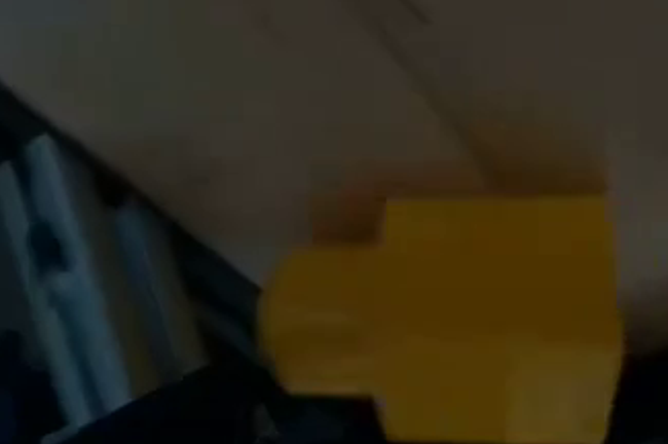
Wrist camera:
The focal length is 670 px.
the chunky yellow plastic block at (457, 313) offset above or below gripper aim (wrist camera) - Up 0.014 m.
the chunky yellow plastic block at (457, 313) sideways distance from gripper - Left 0.004 m.
